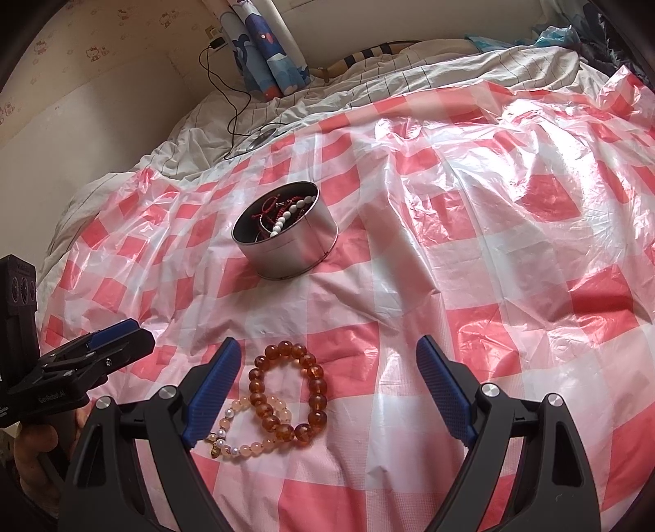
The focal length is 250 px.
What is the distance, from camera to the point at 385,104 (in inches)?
14.11

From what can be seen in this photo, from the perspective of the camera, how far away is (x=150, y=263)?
39.3 cm

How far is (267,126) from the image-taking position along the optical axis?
2.073 ft

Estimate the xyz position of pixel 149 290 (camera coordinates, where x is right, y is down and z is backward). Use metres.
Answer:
(-0.303, 0.027, -0.346)

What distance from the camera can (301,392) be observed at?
6.13 inches

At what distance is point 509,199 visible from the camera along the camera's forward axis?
0.166 m

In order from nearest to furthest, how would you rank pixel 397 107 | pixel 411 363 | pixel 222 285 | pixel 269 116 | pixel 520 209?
pixel 411 363 < pixel 520 209 < pixel 222 285 < pixel 397 107 < pixel 269 116

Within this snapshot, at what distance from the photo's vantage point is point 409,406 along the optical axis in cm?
11.4

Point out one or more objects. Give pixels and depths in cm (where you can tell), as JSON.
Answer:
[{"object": "gold charm", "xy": [215, 451], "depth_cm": 13.6}, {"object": "round amber-brown bead bracelet", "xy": [289, 393]}, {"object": "white bead bracelet", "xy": [287, 217]}, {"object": "red-and-white checked plastic sheet", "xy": [471, 254], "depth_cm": 16.3}]

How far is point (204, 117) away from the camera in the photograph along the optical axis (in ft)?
2.250

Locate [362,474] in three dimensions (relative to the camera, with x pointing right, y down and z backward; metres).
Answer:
(0.016, 0.096, -0.092)

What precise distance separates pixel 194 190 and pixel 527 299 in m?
0.655

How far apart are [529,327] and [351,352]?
4.69 inches

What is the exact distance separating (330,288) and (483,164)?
7.81 inches

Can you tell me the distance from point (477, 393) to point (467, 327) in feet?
0.259

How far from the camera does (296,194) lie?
0.869ft

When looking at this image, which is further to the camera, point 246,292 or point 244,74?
point 244,74

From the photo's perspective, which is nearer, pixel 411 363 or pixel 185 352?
pixel 411 363
